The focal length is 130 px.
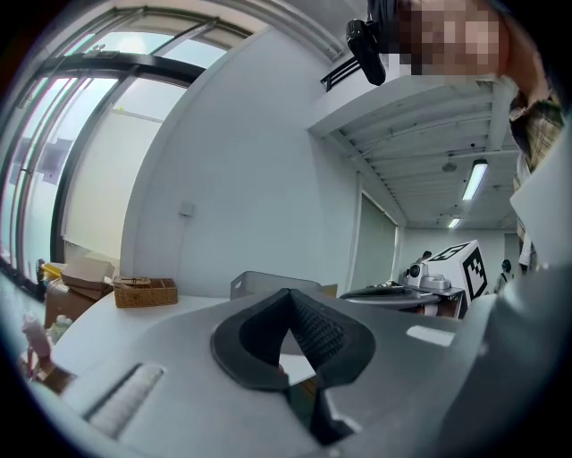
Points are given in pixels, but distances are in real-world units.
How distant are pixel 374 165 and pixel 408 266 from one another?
4.03m

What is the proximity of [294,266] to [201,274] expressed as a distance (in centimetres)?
75.4

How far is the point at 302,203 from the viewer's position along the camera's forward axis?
4.039ft

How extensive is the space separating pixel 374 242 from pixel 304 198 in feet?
7.71

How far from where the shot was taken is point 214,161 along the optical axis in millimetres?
798

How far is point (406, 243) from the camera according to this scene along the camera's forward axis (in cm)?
382.5

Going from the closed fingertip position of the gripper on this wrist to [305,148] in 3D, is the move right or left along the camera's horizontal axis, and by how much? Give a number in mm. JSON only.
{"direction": "right", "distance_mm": 174}

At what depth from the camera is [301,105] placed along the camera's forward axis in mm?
1227

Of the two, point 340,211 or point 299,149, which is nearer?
point 299,149

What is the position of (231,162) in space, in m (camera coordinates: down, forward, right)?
(-0.460, 0.864, -0.400)

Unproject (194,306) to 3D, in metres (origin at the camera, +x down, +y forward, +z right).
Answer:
(0.402, 0.542, -0.469)

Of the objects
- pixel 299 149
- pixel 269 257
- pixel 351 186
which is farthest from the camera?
pixel 351 186

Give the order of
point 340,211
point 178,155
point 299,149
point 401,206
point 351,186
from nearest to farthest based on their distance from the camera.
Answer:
1. point 178,155
2. point 299,149
3. point 340,211
4. point 351,186
5. point 401,206

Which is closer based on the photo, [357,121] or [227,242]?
[227,242]

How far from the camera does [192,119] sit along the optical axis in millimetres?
677

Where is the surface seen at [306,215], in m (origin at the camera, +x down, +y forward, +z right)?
(-0.112, 1.260, 0.178)

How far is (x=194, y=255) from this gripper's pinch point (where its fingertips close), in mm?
879

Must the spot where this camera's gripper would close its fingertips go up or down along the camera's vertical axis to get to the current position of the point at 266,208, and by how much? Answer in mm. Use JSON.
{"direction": "up", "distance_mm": 194}

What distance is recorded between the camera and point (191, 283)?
2.379 ft

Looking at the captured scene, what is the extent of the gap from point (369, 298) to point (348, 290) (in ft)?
6.36

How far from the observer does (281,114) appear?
3.566 ft

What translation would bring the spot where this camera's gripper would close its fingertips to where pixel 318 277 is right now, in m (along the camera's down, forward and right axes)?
(0.493, 1.265, 0.328)

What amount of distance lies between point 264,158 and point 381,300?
1.13 m

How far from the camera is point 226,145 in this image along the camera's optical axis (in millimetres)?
837

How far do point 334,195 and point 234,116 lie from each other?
1.28m

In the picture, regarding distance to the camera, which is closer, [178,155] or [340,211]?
[178,155]

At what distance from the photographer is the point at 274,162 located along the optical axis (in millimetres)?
1060
